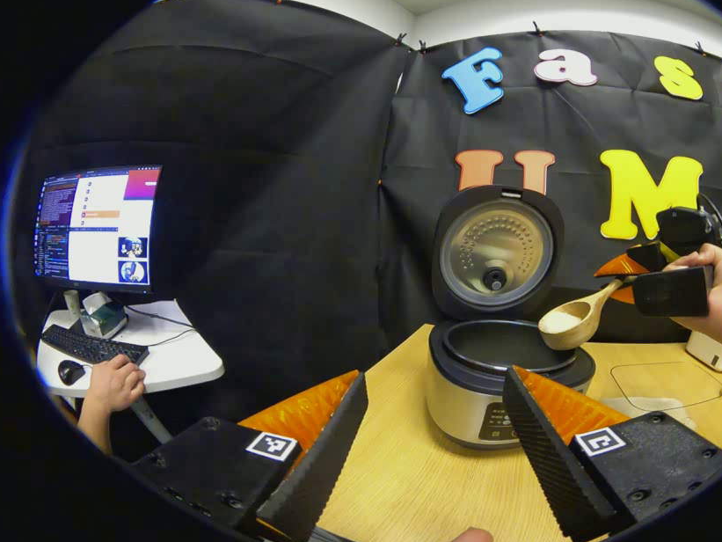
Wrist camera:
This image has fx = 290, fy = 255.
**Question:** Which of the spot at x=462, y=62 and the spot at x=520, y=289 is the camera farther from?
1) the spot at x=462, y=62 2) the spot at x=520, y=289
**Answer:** 1

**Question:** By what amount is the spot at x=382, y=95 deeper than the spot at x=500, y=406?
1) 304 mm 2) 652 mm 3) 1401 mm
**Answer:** 2

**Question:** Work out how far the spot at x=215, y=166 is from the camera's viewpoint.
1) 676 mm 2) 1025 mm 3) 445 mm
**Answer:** 1

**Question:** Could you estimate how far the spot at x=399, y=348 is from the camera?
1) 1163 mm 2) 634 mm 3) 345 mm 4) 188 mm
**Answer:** 2

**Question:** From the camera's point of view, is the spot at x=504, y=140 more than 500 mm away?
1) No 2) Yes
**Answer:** 2

